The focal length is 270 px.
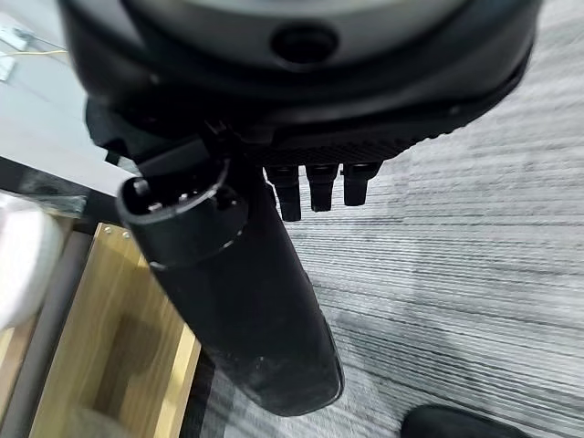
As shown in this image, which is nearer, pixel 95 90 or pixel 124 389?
pixel 95 90

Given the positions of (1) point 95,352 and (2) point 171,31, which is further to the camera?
(1) point 95,352

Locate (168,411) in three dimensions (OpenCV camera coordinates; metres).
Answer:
(-0.149, 0.220, 0.330)

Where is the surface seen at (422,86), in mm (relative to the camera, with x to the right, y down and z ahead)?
(22, -24, 46)

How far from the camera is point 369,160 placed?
78 millimetres

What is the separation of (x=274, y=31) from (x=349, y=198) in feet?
0.428

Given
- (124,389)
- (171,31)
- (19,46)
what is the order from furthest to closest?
(19,46) > (124,389) > (171,31)

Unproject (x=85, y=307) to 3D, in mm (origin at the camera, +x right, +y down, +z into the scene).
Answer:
(-319, 124, 425)

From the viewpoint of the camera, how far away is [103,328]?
44.7cm

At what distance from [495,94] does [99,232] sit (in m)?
0.514

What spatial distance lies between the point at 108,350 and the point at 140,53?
54.7 centimetres

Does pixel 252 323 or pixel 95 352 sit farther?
pixel 95 352

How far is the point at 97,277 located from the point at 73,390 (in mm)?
167

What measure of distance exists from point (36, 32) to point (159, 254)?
120.2cm

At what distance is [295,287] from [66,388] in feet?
1.691

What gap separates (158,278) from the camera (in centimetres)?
6.2

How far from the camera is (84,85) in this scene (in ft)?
0.164

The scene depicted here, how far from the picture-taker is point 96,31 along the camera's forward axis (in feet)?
0.134

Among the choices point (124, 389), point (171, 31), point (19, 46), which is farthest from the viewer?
point (19, 46)

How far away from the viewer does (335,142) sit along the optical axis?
0.063m

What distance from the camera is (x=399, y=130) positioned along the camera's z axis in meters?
0.057

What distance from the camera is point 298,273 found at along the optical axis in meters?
0.078

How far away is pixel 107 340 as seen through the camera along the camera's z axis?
453mm
